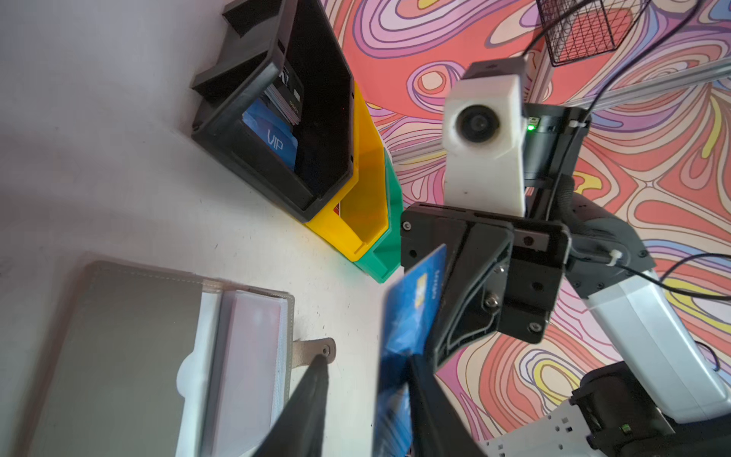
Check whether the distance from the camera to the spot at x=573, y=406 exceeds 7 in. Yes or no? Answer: yes
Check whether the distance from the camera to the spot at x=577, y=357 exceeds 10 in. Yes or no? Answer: yes
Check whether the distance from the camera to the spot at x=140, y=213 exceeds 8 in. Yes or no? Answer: no
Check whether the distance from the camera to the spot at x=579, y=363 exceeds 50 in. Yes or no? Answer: no
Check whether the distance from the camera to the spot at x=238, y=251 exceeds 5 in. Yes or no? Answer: yes
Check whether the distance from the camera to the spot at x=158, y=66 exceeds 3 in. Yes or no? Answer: yes
